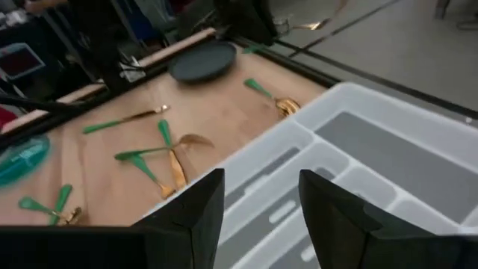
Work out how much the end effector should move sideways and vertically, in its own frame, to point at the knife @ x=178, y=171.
left: 11.9 cm, then down: 15.0 cm
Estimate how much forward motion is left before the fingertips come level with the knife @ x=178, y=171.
about 27.6 cm
